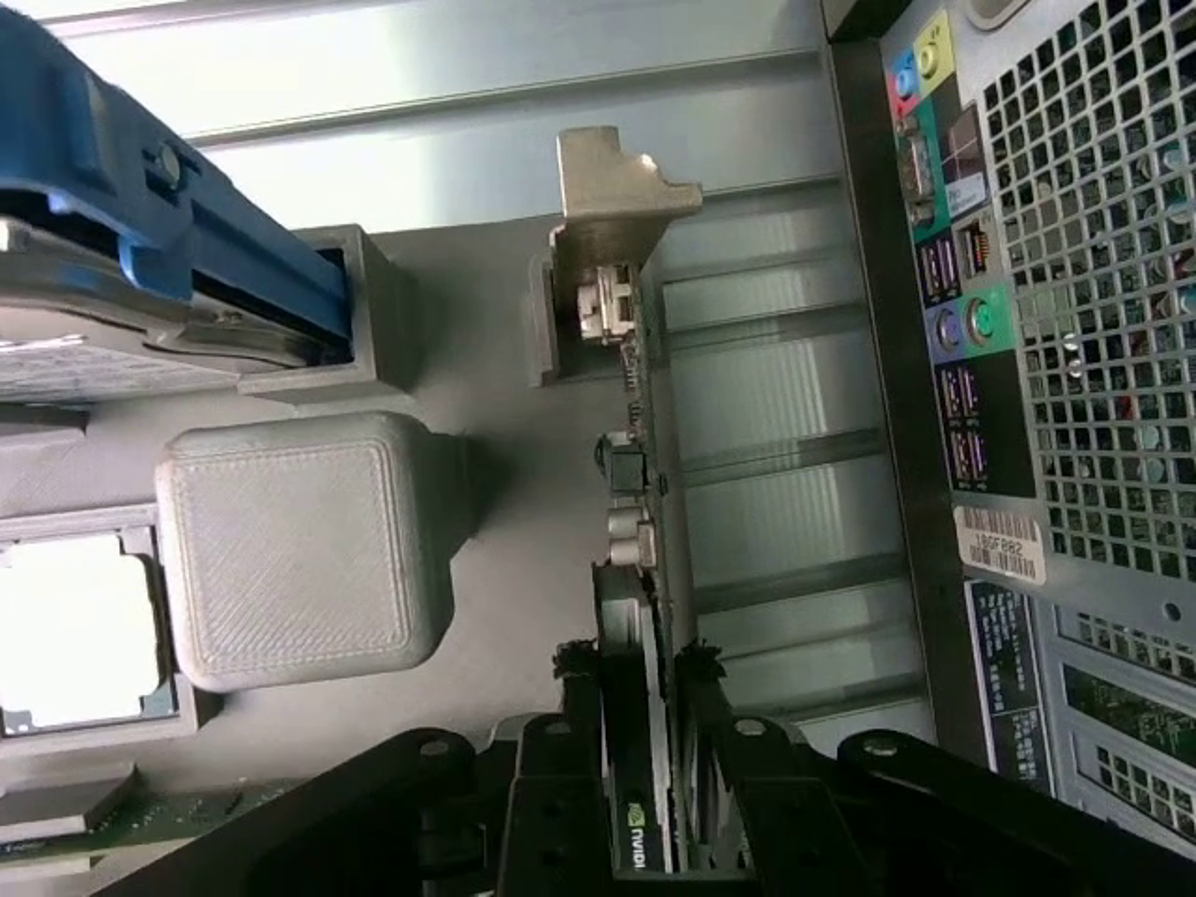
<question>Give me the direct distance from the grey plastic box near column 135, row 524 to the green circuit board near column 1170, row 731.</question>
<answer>~10.6 inches</answer>
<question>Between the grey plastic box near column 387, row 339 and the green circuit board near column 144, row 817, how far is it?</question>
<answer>~6.0 inches</answer>
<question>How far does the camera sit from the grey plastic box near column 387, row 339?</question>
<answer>~7.5 inches</answer>
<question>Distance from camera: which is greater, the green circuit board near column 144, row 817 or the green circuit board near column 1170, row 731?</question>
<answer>The green circuit board near column 144, row 817</answer>
